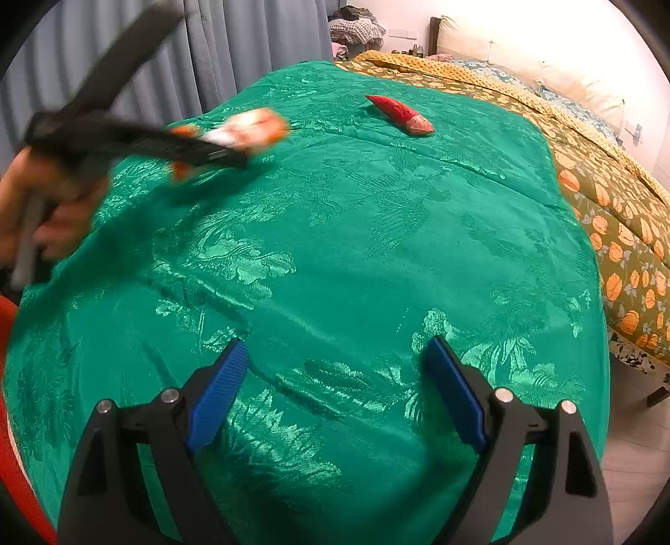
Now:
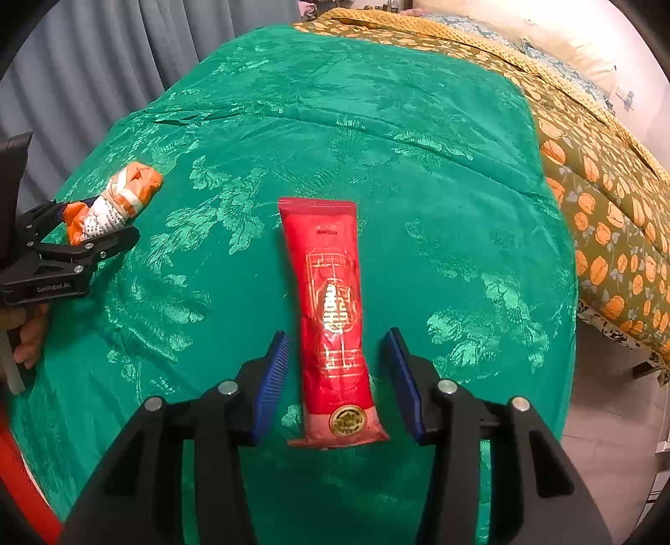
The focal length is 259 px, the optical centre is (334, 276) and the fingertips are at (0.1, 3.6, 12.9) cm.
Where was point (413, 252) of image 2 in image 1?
[469, 238]
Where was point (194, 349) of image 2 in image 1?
[273, 300]
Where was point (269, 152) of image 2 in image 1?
[335, 158]
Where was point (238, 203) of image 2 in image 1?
[313, 191]
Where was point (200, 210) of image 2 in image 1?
[275, 193]
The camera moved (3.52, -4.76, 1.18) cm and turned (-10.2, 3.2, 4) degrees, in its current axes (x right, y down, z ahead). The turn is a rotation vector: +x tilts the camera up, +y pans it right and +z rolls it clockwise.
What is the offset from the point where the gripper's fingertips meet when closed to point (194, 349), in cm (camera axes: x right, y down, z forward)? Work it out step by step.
In image 1: (273, 300)
Lens distortion: too large to triangulate
Depth ≈ 11.9 cm
Right of the camera ≈ -7.5 cm
Down from the camera ≈ 3.9 cm
Offset = (right, down, depth) - fingertips = (-7.5, 3.9, 11.9) - (0.1, 3.6, 12.9) = (-7.6, 0.3, -1.0) cm
Would the fingertips close on that exact spot? no
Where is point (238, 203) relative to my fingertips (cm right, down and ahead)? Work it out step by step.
In image 1: (313, 191)
Lens distortion: small
Corrected for the turn = (313, 191) rotated by (10.2, -3.2, -4) degrees = (288, 138)
Shift in y = 138 - 203 = -65 px
Pixels from centre = 138 - 276 = -138 px
Depth = (focal length · move down - pixels from centre · move ahead) / shift = (259 · (-4.76) - (-138) · 1.18) / (-65) = (-1232.84 - (-162.84)) / (-65) = -1070 / (-65) = 16.5 cm
Right of the camera ≈ -6.7 cm
Down from the camera ≈ -5.1 cm
Offset = (right, down, depth) - fingertips = (-6.7, -5.1, 16.5) - (0.1, 3.6, 12.9) = (-6.8, -8.7, 3.6) cm
Would the fingertips close on that exact spot? no
